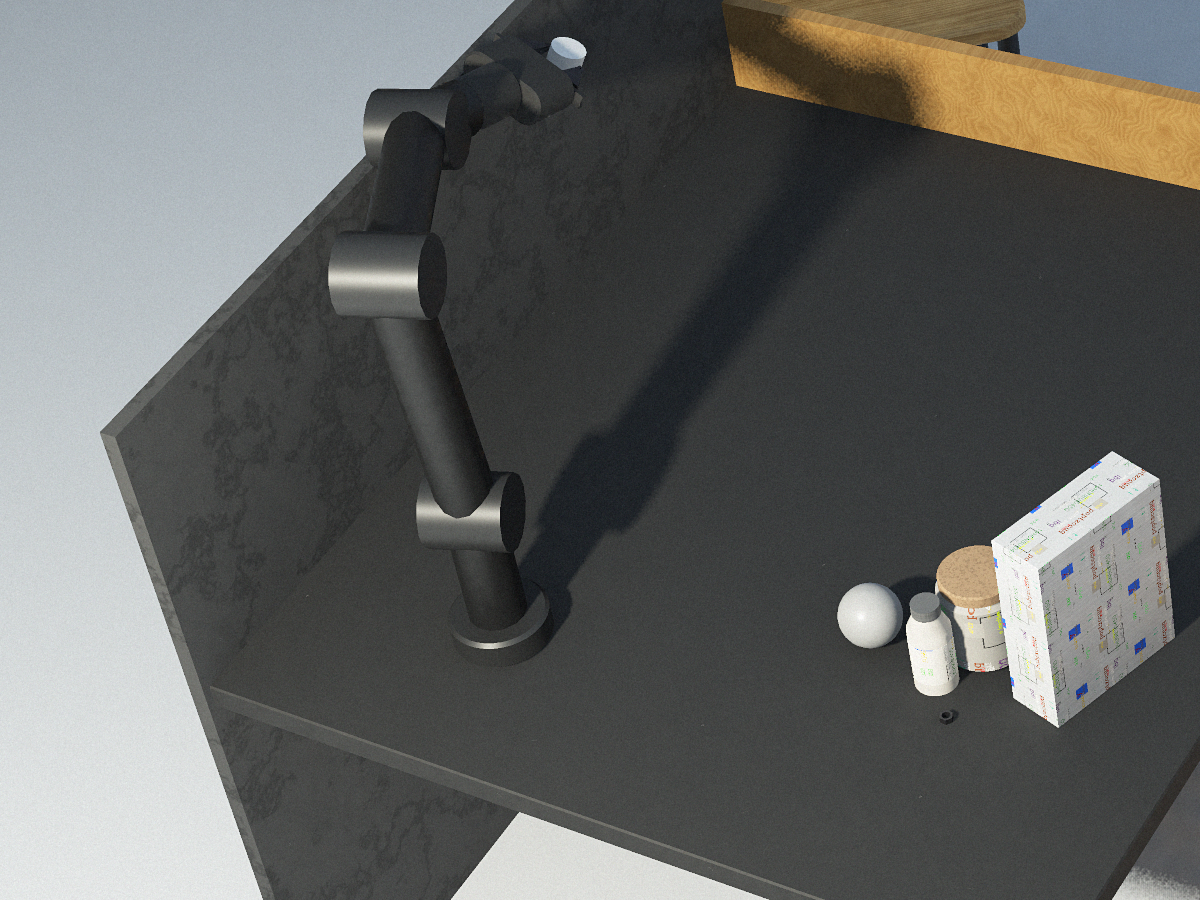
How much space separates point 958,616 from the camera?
366.6cm

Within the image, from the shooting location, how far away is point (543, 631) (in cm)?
384.1

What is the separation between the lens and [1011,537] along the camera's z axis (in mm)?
3538

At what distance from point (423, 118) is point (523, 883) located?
1.088 meters

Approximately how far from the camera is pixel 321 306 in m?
3.901

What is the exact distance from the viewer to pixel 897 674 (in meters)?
3.735

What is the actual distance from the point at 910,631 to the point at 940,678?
0.207ft

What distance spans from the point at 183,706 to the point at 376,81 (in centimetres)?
134.7

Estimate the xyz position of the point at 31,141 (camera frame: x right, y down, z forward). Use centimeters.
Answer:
(-89.2, -48.4, 578.6)

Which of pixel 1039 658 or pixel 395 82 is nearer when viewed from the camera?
pixel 1039 658

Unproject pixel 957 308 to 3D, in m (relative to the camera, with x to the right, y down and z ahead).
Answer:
(0.402, -0.159, 4.148)

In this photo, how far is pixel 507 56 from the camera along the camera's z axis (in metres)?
3.930

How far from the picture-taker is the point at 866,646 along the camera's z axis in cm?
374.7

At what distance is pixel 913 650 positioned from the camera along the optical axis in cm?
367.3

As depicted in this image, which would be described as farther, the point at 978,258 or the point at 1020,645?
the point at 978,258

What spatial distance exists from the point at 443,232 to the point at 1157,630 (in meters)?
0.925

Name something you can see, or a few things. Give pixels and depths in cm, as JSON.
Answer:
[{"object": "box", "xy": [1084, 588], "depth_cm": 356.4}, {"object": "ball", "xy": [870, 615], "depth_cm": 372.4}]

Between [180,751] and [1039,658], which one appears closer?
[1039,658]
